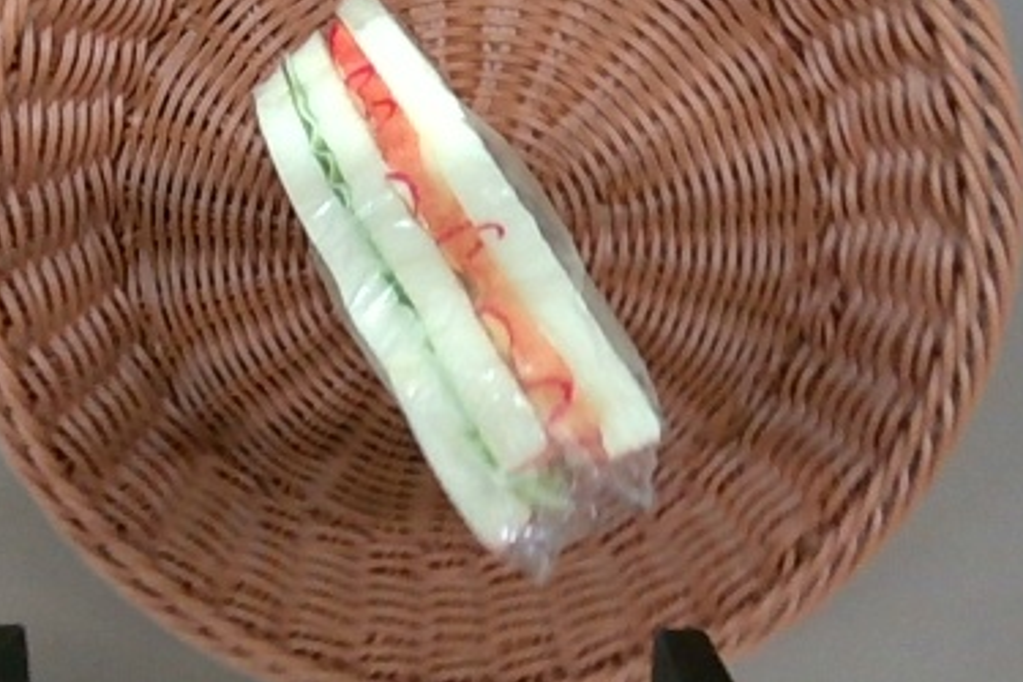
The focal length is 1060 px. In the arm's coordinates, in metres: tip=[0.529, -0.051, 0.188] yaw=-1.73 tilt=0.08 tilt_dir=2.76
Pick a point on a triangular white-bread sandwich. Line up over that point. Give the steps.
Triangular white-bread sandwich: at (612, 388)
Spot straight below the gripper: (397, 325)
Error right in the image ≈ 0.051 m
Error up in the image ≈ 0.019 m (measured parallel to the ground, though from here the point appears below the landing spot)
Image right, in the arm's axes = (cos(yaw), sin(yaw)) = (cos(-1.73), sin(-1.73)) = (-0.159, -0.987)
Image up, in the arm's axes = (-sin(yaw), cos(yaw)) = (0.987, -0.159)
Move = error right × image right + error up × image up = 0.051 × (-0.159, -0.987) + 0.019 × (0.987, -0.159) = (0.011, -0.053) m
New position = tip + move = (0.529, -0.051) + (0.011, -0.053) = (0.540, -0.104) m
Distance to move = √(0.011² + (-0.053)²) = 0.054 m
Lined up before the move (within 0.02 m)? 0.054 ≥ 0.02, so no
